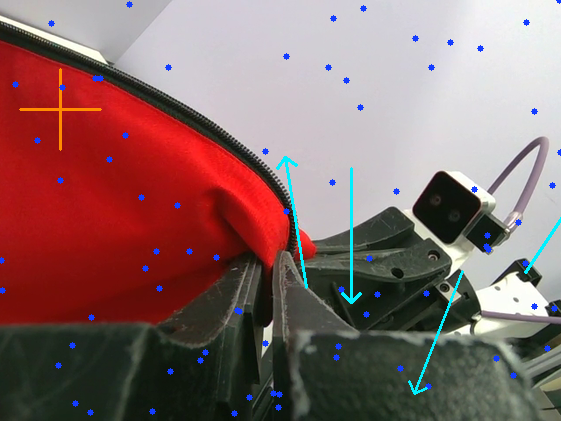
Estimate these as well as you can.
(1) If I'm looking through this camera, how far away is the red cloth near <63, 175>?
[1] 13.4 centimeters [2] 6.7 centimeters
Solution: 1
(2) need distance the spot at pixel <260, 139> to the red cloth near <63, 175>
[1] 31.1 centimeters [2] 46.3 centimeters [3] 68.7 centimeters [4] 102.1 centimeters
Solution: 3
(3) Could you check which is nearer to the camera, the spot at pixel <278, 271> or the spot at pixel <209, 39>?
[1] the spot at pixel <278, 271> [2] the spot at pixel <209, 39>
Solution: 1
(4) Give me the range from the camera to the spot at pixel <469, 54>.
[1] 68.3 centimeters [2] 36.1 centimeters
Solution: 1
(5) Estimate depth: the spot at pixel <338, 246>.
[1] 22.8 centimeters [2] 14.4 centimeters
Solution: 1
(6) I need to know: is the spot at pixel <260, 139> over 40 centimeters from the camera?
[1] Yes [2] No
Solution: 1
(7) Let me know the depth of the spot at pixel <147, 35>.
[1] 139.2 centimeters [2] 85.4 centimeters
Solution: 2
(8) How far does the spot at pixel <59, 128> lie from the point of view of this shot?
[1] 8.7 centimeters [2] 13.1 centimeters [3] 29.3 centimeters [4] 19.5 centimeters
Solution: 2
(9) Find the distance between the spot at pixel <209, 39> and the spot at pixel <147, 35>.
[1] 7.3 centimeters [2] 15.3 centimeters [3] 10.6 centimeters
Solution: 2
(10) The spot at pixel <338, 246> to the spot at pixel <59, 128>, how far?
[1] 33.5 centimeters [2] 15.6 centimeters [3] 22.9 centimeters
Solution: 2
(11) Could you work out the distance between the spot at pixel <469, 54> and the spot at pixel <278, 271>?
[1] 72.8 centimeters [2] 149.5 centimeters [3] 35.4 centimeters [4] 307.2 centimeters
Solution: 1
